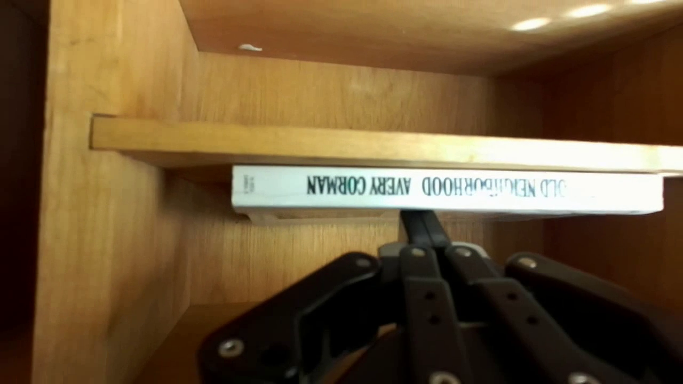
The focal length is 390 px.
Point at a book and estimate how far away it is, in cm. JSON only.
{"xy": [368, 189], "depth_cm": 13.8}
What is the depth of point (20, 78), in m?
0.198
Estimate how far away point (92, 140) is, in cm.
10.8
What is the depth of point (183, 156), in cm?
12.3
